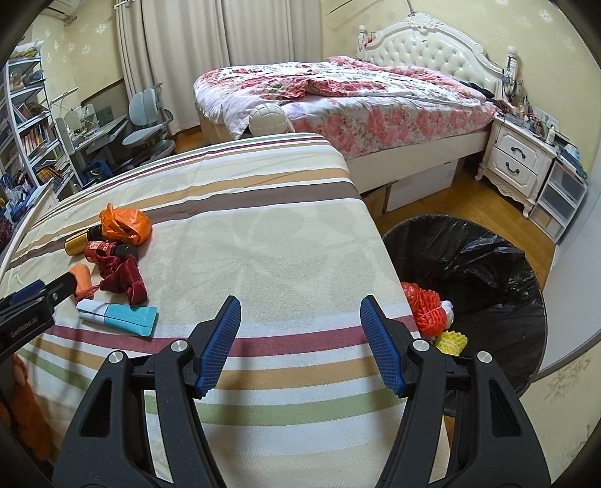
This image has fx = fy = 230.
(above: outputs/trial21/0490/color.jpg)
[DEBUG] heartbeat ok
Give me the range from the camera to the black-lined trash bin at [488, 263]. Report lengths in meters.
around 0.252 meters

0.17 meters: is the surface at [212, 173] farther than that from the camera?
yep

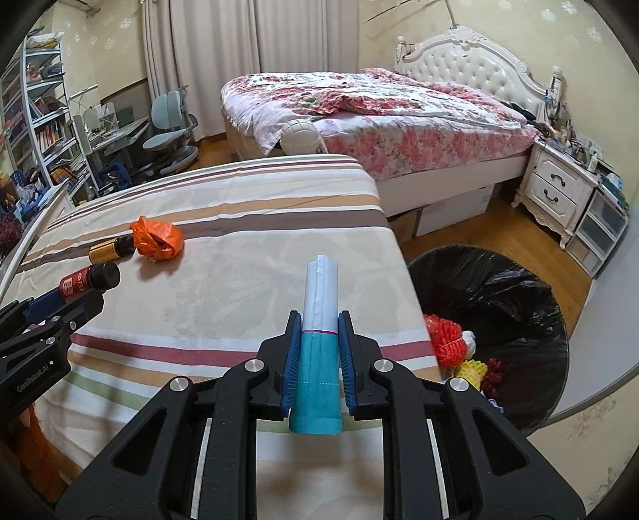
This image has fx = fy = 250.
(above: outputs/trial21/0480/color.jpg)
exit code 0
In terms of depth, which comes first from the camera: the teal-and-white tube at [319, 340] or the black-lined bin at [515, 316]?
the teal-and-white tube

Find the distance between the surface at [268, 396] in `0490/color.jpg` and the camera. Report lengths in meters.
around 0.103 meters

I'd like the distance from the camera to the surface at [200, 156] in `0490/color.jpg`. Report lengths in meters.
around 0.316 meters

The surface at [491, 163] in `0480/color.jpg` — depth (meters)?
around 0.968 meters

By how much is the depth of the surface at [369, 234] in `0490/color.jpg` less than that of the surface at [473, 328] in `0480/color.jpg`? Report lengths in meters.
0.134 meters

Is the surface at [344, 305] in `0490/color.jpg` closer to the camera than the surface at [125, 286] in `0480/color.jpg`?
yep

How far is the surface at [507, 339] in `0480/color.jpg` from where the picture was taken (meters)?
around 0.276 meters

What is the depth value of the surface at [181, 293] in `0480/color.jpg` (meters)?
around 0.184 meters

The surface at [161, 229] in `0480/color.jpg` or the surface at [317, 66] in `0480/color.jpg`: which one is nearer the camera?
the surface at [161, 229] in `0480/color.jpg`

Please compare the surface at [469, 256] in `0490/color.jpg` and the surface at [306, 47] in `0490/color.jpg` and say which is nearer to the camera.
the surface at [469, 256] in `0490/color.jpg`

